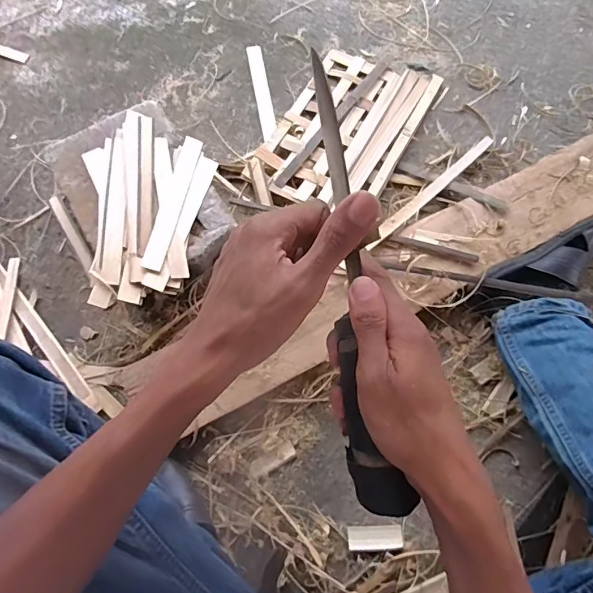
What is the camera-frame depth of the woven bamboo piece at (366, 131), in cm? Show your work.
Edge pixels: (270, 197), (442, 77)
True size parallel to the image plane ~ 38.2 cm
Size in pixels = sqrt((442 - 270)**2 + (197 - 77)**2) = 210 px
Focal length ~ 440 px
Depth = focal length * true size / size in pixels = 440 * 38.2 / 210 = 80.0 cm
